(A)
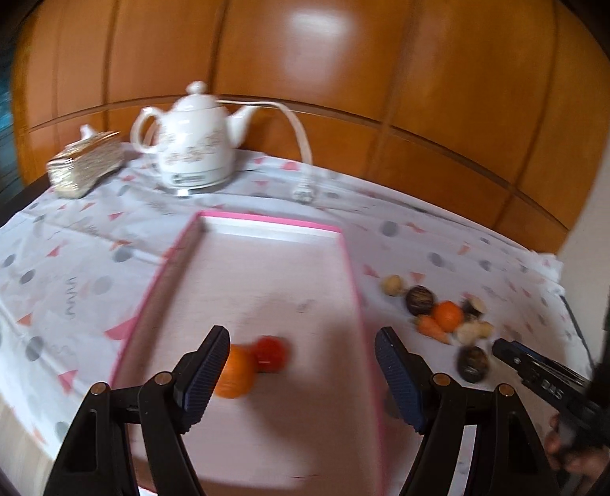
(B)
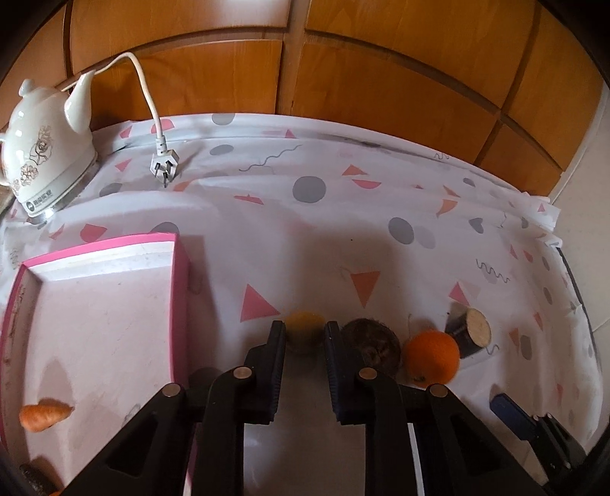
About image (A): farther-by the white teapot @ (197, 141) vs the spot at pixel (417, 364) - 25 cm
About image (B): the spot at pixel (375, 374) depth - 8 cm
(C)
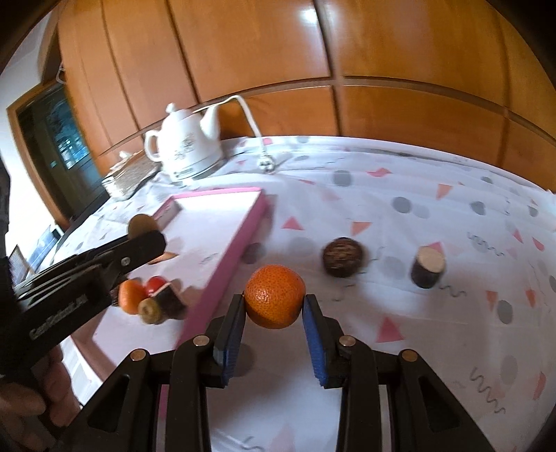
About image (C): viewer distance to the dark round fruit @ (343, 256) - 19 cm
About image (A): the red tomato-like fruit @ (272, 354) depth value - 17 cm
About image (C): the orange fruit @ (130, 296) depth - 19 cm
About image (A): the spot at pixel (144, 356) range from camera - 16 cm
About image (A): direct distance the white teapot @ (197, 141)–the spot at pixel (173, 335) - 29 cm
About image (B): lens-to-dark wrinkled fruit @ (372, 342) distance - 12 cm
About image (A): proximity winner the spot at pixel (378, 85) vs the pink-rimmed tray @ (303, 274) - the pink-rimmed tray @ (303, 274)
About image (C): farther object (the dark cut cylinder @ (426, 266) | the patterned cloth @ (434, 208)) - the patterned cloth
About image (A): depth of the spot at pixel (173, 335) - 18 cm
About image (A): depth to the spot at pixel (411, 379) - 7 cm
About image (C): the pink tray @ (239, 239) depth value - 23 cm
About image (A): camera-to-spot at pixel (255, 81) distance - 41 cm
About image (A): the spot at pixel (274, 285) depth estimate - 25 cm
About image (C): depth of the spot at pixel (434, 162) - 30 cm
